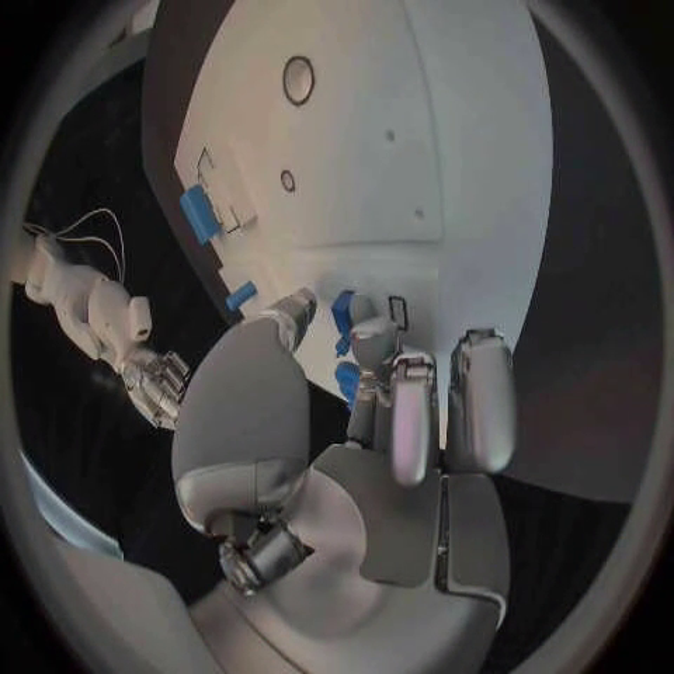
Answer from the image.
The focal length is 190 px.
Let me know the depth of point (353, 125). approximately 6.5 centimetres
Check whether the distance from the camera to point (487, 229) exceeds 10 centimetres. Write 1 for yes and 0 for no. 0
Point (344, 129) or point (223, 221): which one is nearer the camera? point (344, 129)
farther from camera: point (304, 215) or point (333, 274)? point (333, 274)
